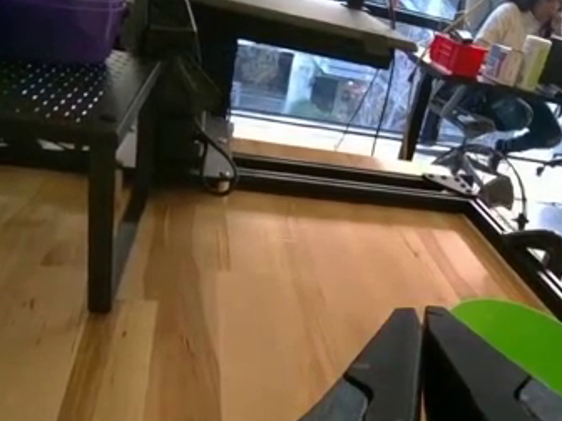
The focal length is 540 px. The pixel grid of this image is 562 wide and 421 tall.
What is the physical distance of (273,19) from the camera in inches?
41.55

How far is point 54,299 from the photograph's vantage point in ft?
1.348

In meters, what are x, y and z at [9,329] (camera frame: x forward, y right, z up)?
(0.377, -0.172, -0.078)

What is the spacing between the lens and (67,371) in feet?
1.145

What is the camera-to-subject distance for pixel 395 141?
136.41 inches

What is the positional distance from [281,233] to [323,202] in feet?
0.339

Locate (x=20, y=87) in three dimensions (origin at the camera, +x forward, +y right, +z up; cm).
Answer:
(38.3, -16.4, 7.8)

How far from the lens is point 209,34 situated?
1.077 metres

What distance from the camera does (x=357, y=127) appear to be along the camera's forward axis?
3.516 m

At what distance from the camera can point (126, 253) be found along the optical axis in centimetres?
47.4

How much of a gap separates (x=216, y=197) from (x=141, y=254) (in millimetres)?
146

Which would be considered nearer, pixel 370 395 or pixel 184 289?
pixel 370 395

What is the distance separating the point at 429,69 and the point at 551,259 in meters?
1.913

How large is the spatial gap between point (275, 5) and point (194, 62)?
1.909ft

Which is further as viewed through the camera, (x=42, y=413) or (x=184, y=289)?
(x=184, y=289)

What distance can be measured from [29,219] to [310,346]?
27.4cm

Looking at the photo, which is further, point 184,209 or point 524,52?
point 524,52

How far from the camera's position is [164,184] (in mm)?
617

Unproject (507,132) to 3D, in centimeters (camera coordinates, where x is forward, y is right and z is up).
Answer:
(287.9, 126.4, 43.8)

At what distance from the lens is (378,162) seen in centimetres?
78.5

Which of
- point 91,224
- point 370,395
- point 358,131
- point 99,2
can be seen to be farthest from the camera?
point 358,131

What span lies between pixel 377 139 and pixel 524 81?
1275mm

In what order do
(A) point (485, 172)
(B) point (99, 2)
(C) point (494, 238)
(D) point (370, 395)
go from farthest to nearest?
1. (A) point (485, 172)
2. (C) point (494, 238)
3. (B) point (99, 2)
4. (D) point (370, 395)
